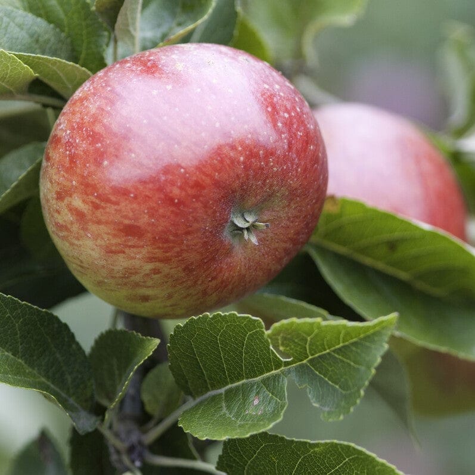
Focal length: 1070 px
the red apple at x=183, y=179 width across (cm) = 7.1
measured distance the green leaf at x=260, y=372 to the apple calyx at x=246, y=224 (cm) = 3.9
